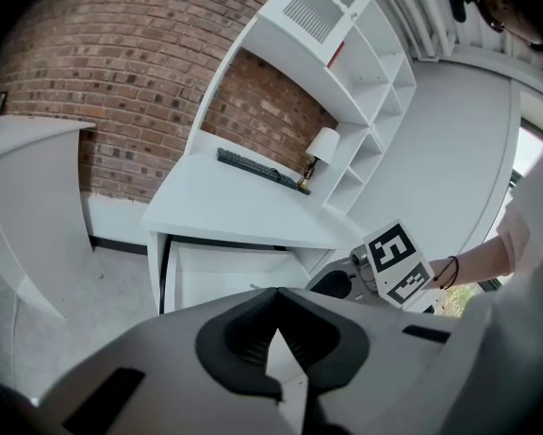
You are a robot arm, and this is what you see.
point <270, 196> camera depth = 43 cm
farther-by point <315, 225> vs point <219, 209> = 17 cm
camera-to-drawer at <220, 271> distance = 36 cm
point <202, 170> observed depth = 35 cm
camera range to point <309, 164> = 79 cm
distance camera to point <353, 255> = 19 cm
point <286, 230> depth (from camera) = 27 cm
